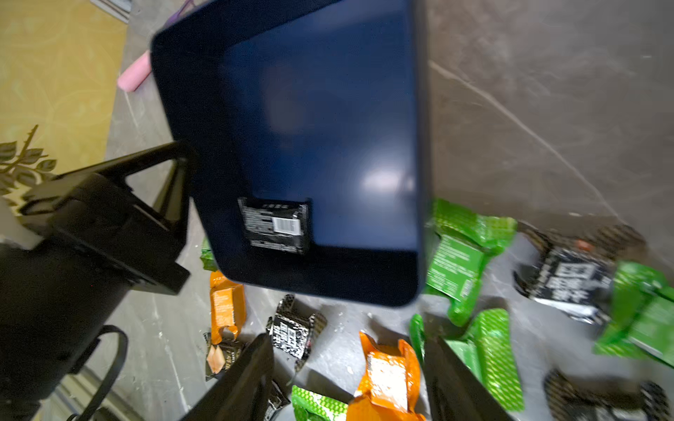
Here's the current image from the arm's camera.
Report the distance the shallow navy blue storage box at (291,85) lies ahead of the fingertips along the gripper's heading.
0.163 metres.
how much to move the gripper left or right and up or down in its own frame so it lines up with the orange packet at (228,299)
Left: 0.139 metres / down: 0.127 metres.
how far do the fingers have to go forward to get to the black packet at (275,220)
0.148 metres.
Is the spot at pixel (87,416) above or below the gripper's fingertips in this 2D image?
Below.
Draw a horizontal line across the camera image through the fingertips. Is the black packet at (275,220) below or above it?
Above.
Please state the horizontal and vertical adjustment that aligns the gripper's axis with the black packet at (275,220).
Left: 0.070 metres / down: 0.027 metres.
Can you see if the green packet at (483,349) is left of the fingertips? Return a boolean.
False
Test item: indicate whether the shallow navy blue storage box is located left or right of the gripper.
Left.
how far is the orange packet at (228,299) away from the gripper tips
0.238 metres.
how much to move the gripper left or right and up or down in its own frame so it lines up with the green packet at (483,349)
Right: 0.110 metres / down: 0.086 metres.
